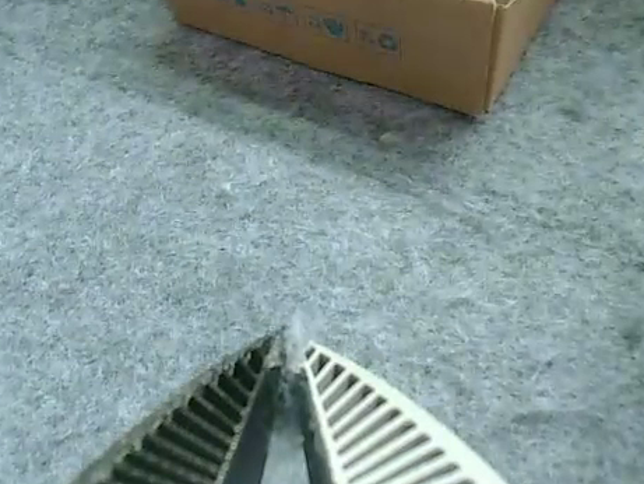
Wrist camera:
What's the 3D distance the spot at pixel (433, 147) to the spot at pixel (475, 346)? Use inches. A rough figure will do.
3 in
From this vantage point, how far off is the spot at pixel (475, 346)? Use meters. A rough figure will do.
0.19 m
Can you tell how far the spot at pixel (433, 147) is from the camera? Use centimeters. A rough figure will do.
23 cm
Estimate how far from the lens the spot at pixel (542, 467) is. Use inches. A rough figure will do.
7 in
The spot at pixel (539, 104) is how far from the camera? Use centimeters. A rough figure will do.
24 cm
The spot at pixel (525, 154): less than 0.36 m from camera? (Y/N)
Y
